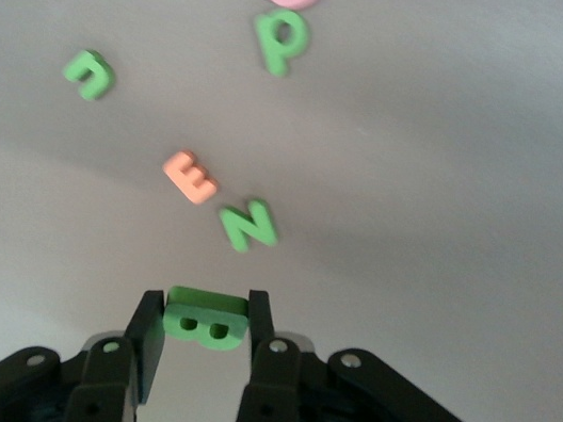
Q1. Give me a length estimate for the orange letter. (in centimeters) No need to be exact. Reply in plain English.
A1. End to end, the orange letter spans about 4cm.

